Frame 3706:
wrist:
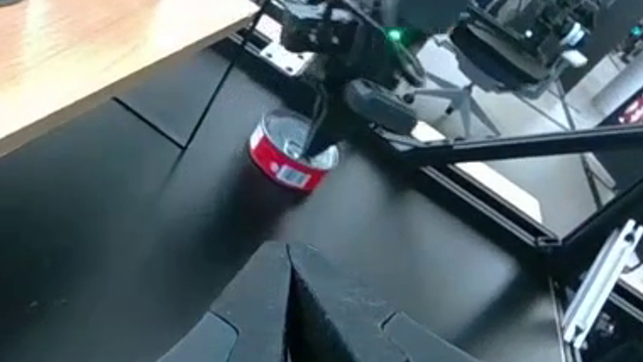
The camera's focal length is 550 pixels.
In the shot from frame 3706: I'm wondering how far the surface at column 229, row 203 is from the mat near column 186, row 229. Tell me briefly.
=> Estimated: 6.0cm.
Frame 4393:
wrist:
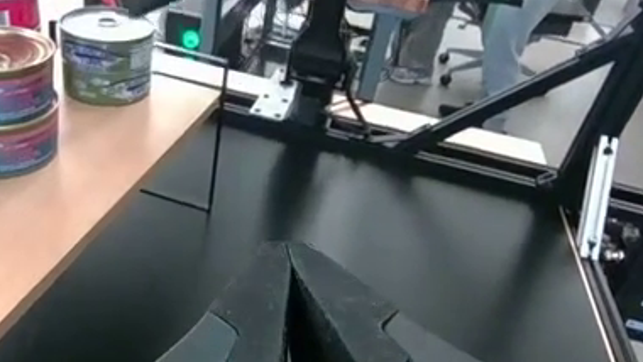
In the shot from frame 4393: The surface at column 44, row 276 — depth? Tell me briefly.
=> The depth is 30.1cm.
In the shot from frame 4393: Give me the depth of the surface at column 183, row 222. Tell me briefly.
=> 59.8cm or so.
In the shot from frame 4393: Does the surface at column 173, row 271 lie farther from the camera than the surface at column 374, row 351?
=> Yes.
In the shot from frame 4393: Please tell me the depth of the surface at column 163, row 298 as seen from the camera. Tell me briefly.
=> Estimated at 50.0cm.
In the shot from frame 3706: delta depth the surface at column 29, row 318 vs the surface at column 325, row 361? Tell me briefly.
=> That's about 22.3cm.
